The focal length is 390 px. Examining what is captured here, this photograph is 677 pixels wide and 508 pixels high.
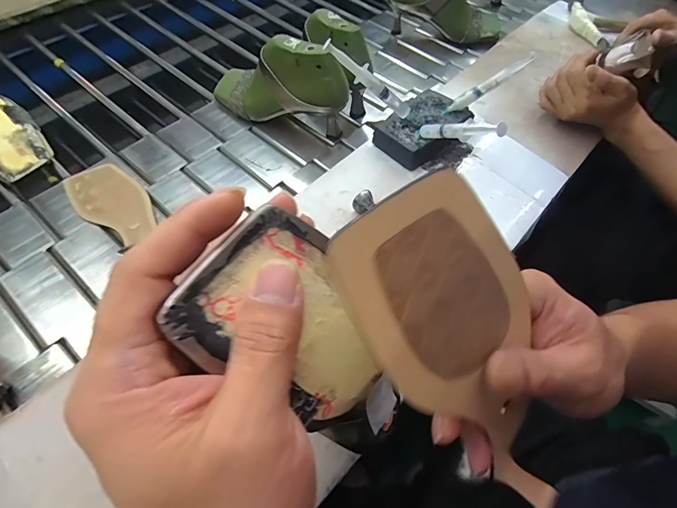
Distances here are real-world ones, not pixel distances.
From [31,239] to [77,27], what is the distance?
0.55 m

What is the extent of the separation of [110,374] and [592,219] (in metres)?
0.80

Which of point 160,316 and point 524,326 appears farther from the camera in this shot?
point 524,326

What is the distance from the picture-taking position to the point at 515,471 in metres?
0.25

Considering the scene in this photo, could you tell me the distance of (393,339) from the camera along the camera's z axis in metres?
0.15

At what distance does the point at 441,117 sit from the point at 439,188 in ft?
1.40

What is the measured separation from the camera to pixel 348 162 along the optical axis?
531mm

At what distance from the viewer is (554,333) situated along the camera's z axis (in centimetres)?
19.8

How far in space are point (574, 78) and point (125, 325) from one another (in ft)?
1.90

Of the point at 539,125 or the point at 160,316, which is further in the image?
the point at 539,125

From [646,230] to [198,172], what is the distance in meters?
0.77

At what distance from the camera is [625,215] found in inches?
25.94

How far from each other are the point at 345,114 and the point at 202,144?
23.8cm

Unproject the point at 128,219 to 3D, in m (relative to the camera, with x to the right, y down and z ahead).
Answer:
(-0.272, -0.046, 0.541)

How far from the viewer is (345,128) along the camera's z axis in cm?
65.4

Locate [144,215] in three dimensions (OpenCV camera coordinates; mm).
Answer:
(-255, -51, 548)

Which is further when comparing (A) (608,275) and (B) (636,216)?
(A) (608,275)

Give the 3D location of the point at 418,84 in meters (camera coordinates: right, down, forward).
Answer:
(0.156, -0.325, 0.729)

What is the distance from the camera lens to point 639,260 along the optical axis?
681 millimetres

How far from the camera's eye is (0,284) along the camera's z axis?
50.4 centimetres

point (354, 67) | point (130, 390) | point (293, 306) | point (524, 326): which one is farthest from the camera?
point (354, 67)

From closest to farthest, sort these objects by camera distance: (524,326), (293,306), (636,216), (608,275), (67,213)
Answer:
1. (293,306)
2. (524,326)
3. (67,213)
4. (636,216)
5. (608,275)

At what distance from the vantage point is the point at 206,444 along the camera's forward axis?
12.3 cm
